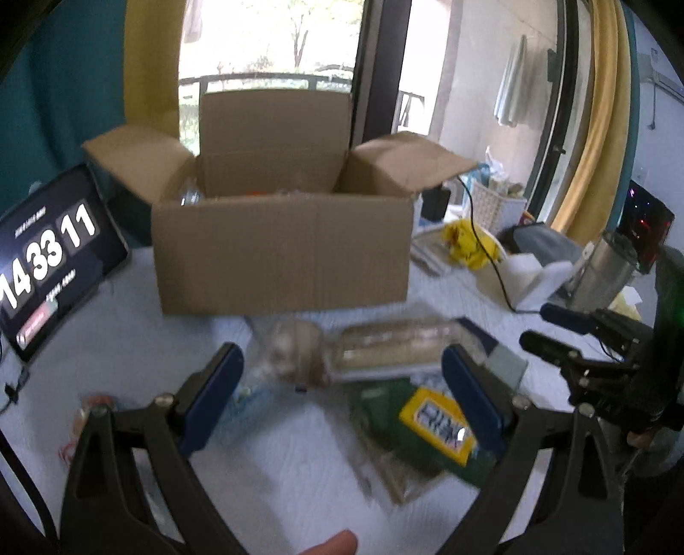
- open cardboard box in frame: yes
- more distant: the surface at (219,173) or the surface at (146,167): the surface at (219,173)
